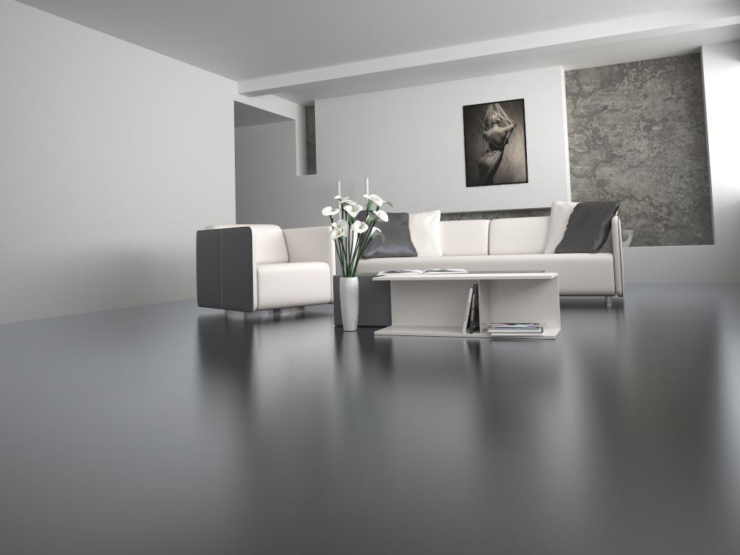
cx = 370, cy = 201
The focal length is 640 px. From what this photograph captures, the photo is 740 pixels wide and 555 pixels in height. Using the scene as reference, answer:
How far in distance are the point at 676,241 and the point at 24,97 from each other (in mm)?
6546

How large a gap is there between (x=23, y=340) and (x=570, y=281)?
3.77 metres

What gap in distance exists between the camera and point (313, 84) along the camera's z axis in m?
7.31

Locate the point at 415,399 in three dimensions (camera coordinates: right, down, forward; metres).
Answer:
(0.14, 0.63, 2.03)

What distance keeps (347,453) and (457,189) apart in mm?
6413

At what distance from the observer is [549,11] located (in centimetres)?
560

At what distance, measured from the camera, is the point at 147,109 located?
6.24 metres

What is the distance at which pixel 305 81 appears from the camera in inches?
284

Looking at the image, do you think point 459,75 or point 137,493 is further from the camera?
point 459,75

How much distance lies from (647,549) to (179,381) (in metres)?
1.85

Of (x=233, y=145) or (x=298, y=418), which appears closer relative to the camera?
(x=298, y=418)

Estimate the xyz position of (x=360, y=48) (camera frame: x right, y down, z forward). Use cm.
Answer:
(-10, -156, 647)

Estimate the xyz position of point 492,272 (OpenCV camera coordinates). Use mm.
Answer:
(723, 419, 3758)

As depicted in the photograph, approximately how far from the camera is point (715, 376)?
7.26 feet

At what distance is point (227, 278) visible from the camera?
473 centimetres

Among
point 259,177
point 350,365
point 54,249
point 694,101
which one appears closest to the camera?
point 350,365

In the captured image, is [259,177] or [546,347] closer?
[546,347]

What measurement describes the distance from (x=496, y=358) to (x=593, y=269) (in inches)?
96.4

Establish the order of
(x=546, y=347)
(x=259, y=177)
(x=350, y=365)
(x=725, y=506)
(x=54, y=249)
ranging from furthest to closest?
(x=259, y=177) > (x=54, y=249) > (x=546, y=347) > (x=350, y=365) > (x=725, y=506)

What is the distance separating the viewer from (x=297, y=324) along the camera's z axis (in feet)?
13.5

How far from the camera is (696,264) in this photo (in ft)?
21.9

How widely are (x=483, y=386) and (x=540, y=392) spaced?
20cm

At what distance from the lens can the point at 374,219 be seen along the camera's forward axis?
3.58 m
